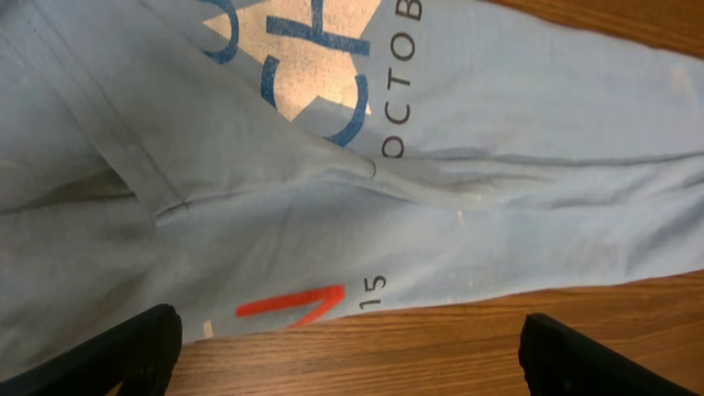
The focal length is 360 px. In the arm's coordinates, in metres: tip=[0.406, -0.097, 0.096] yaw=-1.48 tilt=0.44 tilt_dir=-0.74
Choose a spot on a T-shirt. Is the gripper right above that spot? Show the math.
T-shirt: at (289, 163)
Going straight down, the gripper lands at: (292, 238)
Offset right in the picture ≈ -0.001 m
Offset up in the picture ≈ 0.037 m
Picture right, in the arm's axes = (cos(yaw), sin(yaw)) = (cos(-1.48), sin(-1.48)) = (0.091, -0.996)
Picture up, in the arm's axes = (-sin(yaw), cos(yaw)) = (0.996, 0.091)
Move = offset right · picture right + offset up · picture up = -0.001 · (0.091, -0.996) + 0.037 · (0.996, 0.091) = (0.037, 0.004) m
New position = tip + move = (0.406, -0.097) + (0.037, 0.004) = (0.443, -0.093) m
Distance to move = √(0.037² + 0.004²) = 0.037 m
Lined up (within 0.02 m)? 0.037 ≥ 0.02, so no
